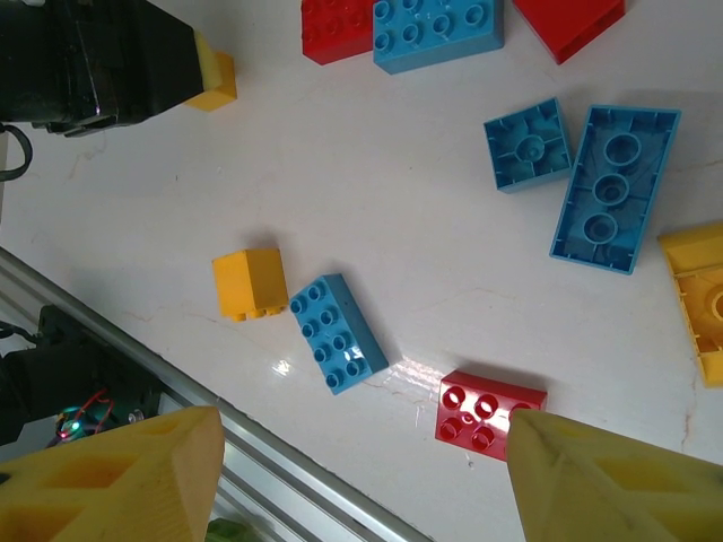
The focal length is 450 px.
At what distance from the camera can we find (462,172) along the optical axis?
23.1cm

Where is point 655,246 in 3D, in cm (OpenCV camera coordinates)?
(12.6, -1.0, 18.7)

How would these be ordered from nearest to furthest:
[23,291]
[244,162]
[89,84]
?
[89,84], [244,162], [23,291]

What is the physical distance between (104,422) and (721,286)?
45.1cm

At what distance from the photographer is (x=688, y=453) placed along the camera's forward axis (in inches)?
7.25

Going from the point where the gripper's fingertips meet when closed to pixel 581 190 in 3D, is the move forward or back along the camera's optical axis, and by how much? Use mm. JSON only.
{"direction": "forward", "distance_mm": 91}

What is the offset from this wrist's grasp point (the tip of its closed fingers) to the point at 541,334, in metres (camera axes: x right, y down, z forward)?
(0.086, -0.003, 0.119)

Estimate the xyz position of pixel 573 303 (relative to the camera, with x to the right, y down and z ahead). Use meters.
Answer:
(0.099, 0.015, 0.205)

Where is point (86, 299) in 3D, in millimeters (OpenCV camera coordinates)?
(-269, 28, 434)

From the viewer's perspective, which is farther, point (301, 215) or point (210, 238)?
point (210, 238)

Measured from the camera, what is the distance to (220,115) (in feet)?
1.06

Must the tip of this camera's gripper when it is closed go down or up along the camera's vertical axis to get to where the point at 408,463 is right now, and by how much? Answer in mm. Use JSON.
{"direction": "down", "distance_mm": 77}

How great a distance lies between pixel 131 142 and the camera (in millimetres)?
383

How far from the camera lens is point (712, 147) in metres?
0.18

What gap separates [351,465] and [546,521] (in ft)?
0.71

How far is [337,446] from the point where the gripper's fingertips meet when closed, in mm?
201

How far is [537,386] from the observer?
0.21 m

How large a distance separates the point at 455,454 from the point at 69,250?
1.384 ft

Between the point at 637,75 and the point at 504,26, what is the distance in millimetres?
66

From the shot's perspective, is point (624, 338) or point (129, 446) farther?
point (624, 338)

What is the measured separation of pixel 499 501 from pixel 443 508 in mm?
33

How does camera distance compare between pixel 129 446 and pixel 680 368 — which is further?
pixel 680 368

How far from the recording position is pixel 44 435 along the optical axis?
1.512ft

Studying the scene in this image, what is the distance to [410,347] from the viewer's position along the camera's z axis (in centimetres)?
25.0

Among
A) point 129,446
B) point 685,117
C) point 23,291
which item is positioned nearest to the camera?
point 129,446

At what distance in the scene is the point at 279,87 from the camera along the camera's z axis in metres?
0.29

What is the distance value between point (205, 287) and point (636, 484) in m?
0.31
